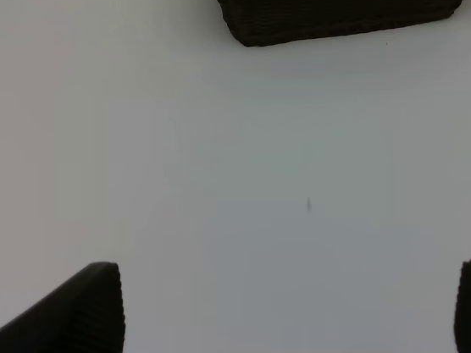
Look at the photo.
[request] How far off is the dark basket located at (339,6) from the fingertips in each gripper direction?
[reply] right by 6.0 centimetres; up by 1.1 centimetres; forward by 41.3 centimetres
